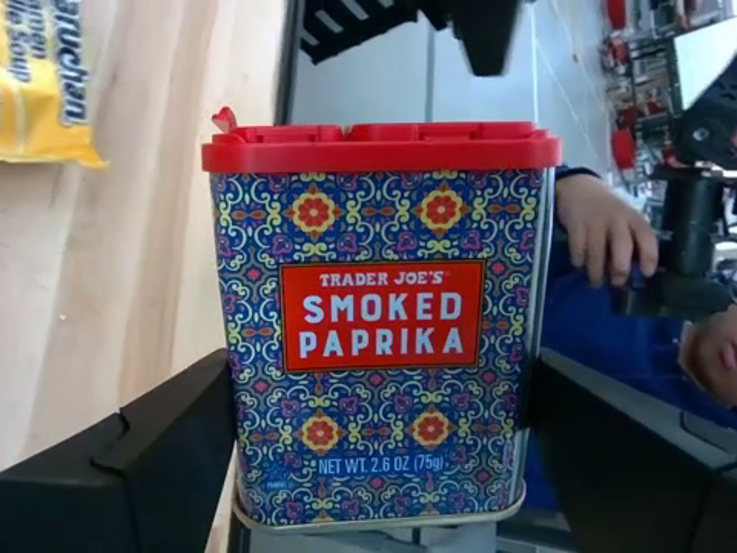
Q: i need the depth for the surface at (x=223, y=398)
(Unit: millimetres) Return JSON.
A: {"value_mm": 90}
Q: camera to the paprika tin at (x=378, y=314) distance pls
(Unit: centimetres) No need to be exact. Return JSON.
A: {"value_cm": 9}
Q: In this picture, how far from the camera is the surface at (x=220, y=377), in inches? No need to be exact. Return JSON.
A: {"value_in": 3}
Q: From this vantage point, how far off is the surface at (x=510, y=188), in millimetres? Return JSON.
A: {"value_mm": 87}
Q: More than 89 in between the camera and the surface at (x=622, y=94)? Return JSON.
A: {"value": true}
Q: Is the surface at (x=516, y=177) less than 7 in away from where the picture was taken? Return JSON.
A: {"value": true}
